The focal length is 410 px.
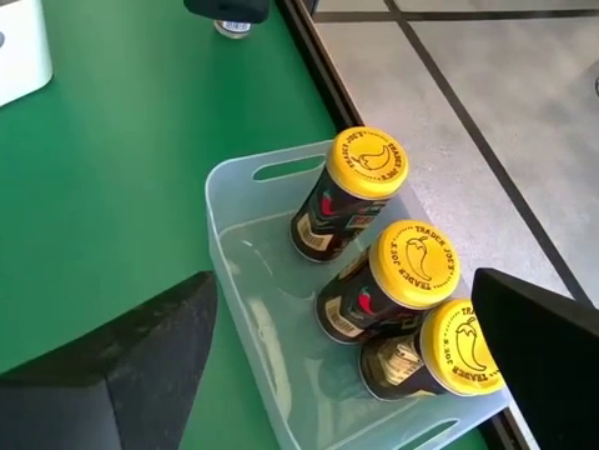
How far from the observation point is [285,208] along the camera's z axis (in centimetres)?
33.3

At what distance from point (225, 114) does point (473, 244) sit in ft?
4.437

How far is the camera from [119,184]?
1.039ft

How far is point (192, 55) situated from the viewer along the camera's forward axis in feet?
1.298

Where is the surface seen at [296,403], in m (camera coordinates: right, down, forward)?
(-0.002, 0.123, 0.279)

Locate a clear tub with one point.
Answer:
(231, 251)

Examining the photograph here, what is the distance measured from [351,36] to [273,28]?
1.545m

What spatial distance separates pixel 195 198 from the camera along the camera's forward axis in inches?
12.94

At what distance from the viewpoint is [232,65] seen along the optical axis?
40.3cm

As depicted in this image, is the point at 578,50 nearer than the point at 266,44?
No

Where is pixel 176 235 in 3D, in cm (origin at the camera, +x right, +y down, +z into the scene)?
(-9.4, 0.8, 31.1)

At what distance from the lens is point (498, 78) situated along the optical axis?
2.013 m

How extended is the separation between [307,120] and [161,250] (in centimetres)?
18.9

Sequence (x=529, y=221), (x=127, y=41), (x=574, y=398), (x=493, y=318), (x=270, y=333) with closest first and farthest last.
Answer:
(x=574, y=398)
(x=493, y=318)
(x=270, y=333)
(x=127, y=41)
(x=529, y=221)

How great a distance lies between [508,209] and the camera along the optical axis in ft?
5.350

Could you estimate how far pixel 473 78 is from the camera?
76.79 inches
